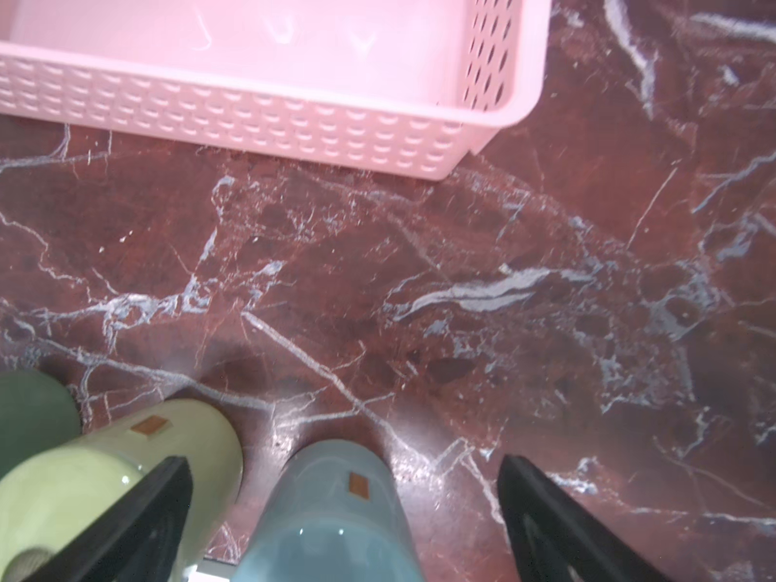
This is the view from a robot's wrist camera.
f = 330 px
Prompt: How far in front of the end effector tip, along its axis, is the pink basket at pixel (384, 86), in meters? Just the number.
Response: 0.191

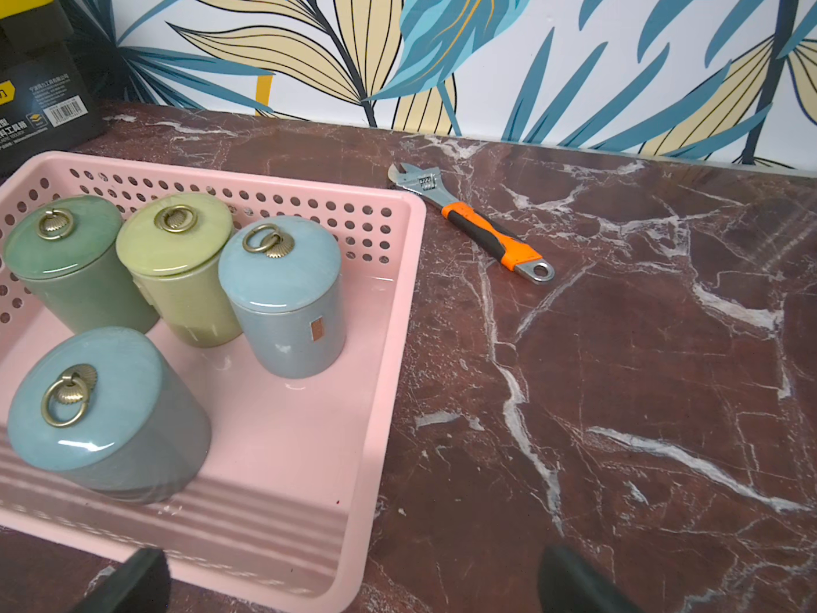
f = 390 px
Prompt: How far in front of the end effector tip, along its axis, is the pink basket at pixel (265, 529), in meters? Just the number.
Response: 0.113

